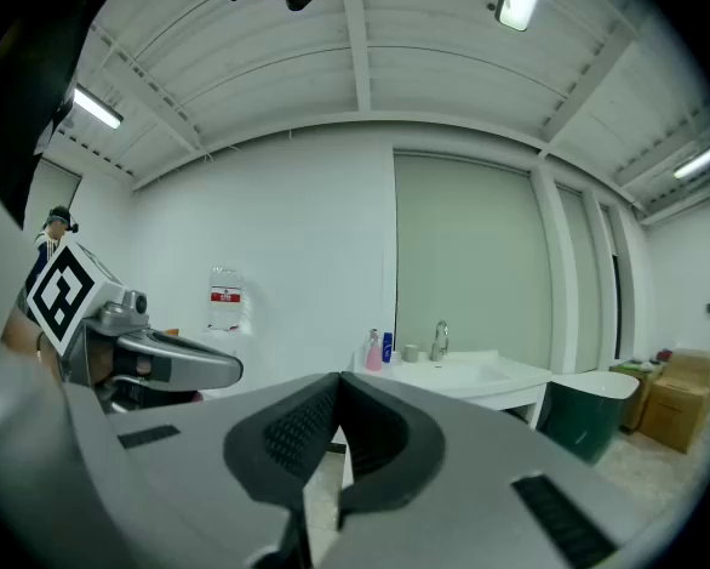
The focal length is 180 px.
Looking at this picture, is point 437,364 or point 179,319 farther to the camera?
point 179,319

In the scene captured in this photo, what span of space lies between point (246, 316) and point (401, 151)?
2013 mm

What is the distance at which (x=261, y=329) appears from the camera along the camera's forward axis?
121.2 cm

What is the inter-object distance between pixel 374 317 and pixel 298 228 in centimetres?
85.7

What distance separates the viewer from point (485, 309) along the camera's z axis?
1.274m

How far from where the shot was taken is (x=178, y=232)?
1449mm

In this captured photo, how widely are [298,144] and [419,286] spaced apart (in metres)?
1.710

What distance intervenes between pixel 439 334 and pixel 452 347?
31.1 centimetres

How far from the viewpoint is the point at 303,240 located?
129.7 cm

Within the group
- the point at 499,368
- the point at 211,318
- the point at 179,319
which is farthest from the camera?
the point at 179,319

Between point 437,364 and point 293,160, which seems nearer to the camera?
point 437,364

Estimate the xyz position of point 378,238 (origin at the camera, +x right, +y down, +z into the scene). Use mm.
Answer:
(166, -322, 1259)

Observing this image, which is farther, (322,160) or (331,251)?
(322,160)

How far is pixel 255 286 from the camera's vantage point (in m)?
1.268

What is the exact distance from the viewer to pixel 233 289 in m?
1.097

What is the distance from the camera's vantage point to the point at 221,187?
1481 millimetres

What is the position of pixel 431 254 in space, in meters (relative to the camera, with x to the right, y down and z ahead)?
(0.598, -0.235, 1.367)

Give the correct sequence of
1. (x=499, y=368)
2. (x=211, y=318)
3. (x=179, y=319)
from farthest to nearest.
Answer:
(x=179, y=319)
(x=211, y=318)
(x=499, y=368)

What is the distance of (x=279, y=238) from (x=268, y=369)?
98.3 cm

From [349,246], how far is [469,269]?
0.956 m

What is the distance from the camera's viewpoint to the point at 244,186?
1.448 metres

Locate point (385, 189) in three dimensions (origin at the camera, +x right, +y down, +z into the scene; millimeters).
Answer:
(244, -728, 1321)

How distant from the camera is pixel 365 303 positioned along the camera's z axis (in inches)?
46.88
